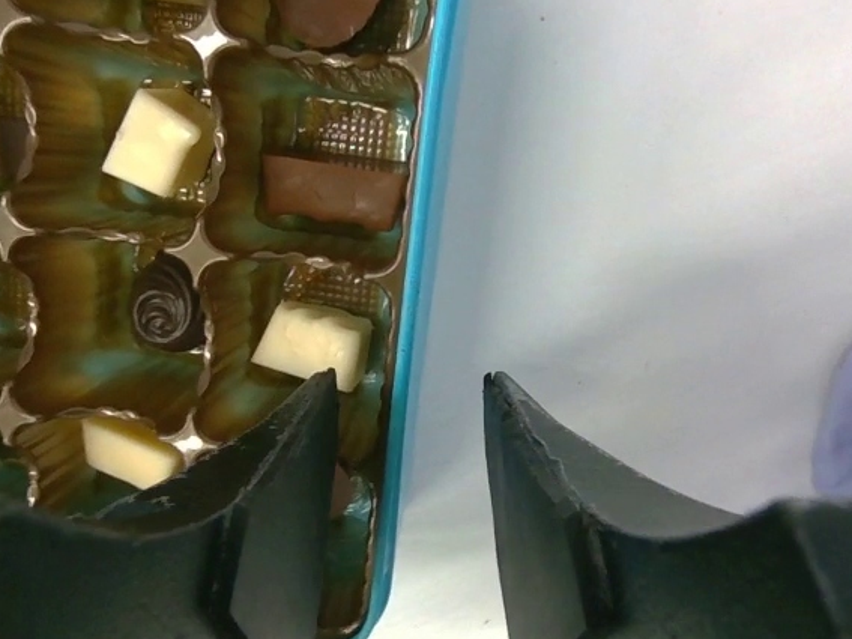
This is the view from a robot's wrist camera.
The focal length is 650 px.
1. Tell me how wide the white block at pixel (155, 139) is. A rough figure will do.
The real-world width of the white block at pixel (155, 139) is close to 2 cm.
